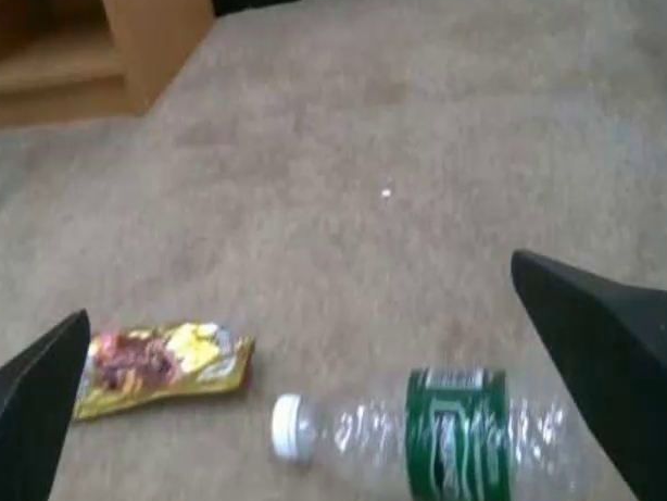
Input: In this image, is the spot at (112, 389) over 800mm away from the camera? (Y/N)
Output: N
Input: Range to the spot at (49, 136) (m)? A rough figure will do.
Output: 0.80m, roughly.
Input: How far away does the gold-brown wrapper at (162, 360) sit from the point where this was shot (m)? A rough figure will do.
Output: Looks like 0.43m.
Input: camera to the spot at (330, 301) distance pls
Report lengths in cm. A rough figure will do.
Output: It's 46cm away.
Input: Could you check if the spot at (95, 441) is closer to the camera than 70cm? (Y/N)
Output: Y
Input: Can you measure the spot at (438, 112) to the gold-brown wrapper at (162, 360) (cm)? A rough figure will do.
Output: roughly 38cm
